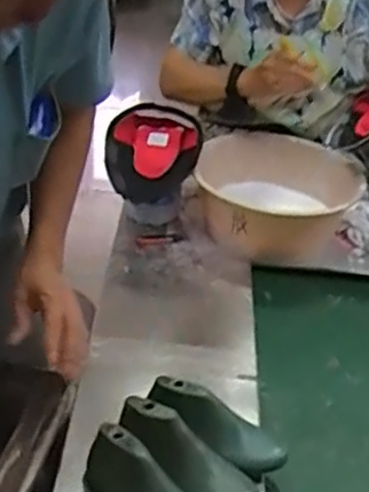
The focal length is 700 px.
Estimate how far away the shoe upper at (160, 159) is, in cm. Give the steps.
Opposite edges: (151, 102), (151, 203)
True size ≈ 17.6 cm
Size in pixels = 203 − 102 = 101 px
Distance from the camera = focal length × true size / size in pixels = 700 × 17.6 / 101 = 122.0 cm
